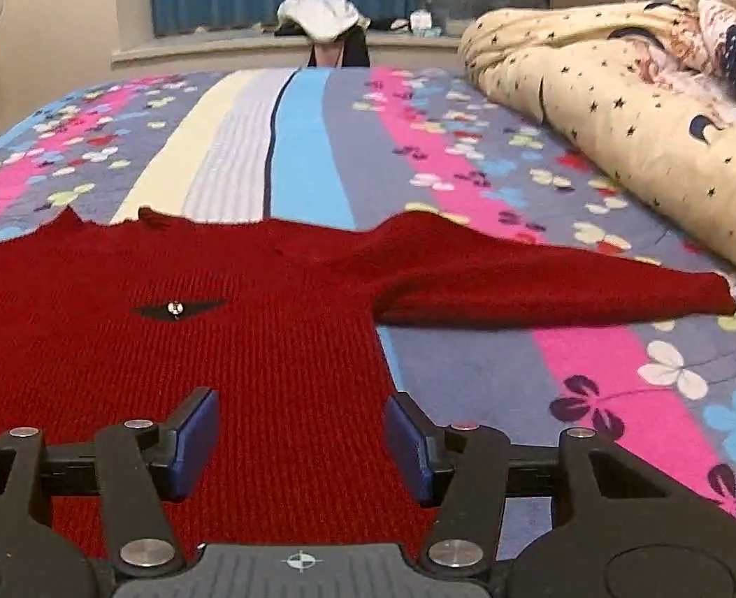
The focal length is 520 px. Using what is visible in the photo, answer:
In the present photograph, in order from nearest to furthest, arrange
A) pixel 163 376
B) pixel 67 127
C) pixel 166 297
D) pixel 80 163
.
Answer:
1. pixel 163 376
2. pixel 166 297
3. pixel 80 163
4. pixel 67 127

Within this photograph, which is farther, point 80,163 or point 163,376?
point 80,163

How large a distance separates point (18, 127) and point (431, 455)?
135.5cm

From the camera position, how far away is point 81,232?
1.745ft

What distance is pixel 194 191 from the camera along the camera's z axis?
679 mm

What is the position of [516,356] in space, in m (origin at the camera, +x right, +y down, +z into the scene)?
(0.120, 0.046, 0.408)

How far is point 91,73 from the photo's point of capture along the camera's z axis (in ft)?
6.061

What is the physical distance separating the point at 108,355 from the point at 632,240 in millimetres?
619

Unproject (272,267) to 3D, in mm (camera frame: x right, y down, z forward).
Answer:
(-87, -29, 470)

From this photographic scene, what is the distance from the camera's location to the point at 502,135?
3.235 feet

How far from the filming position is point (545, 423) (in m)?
0.347

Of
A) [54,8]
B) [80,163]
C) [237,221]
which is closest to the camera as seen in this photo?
[237,221]

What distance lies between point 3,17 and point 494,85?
1.997 metres

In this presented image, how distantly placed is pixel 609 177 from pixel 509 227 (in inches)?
13.76

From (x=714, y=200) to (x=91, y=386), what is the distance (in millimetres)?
708

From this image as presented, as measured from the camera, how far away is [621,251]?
593mm

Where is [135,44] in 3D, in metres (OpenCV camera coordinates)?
(-1.050, -1.185, 2.048)

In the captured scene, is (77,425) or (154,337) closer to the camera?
(77,425)

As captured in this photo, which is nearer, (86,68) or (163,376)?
(163,376)

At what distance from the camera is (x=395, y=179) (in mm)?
739

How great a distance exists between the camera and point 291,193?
2.242 feet

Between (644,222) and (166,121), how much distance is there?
923 mm

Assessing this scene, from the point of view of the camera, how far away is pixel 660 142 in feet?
2.208
